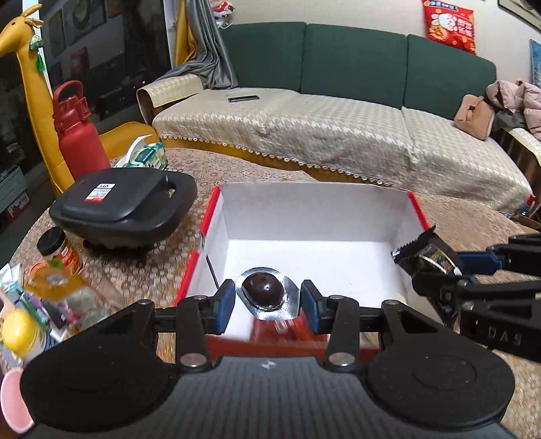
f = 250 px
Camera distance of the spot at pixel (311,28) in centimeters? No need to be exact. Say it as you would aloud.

One hundred sixteen centimetres.

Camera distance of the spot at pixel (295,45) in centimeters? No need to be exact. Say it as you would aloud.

One hundred twenty-four centimetres.

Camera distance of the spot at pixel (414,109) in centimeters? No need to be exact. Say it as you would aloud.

One hundred sixteen centimetres.

